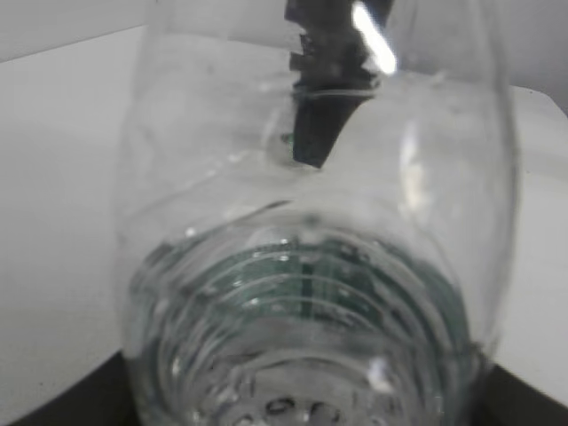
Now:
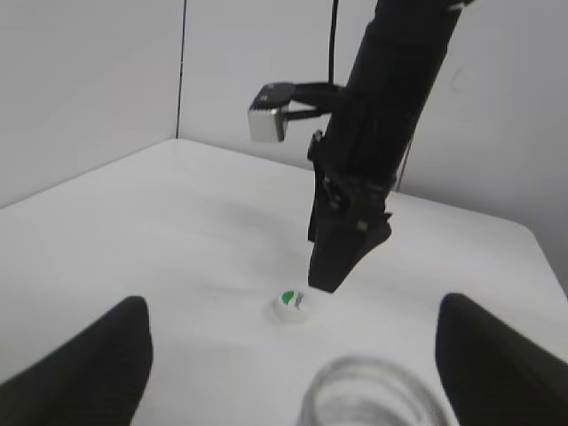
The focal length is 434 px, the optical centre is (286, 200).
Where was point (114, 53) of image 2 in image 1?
out of view
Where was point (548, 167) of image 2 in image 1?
out of view
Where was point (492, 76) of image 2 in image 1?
out of view
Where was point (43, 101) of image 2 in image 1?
out of view
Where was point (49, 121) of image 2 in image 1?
out of view
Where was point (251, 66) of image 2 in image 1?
out of view
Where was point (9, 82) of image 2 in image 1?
out of view
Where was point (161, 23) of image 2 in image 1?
out of view
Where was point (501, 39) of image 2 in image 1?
out of view
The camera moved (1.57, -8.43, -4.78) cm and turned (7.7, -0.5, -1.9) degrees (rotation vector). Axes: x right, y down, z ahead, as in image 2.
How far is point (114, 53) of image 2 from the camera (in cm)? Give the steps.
In image 1: out of view, so can't triangulate
Depth by eye ≈ 62.2 cm
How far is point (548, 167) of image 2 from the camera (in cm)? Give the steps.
In image 1: out of view, so can't triangulate
Depth by eye ≈ 69.2 cm
